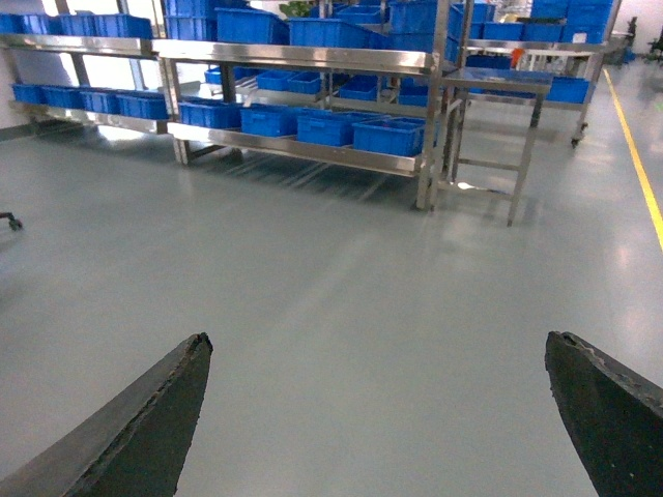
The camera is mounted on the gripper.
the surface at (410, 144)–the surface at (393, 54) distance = 0.49 m
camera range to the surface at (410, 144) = 2.37 m
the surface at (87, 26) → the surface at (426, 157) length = 2.61 m
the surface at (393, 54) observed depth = 2.12 m
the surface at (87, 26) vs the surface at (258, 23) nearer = the surface at (258, 23)
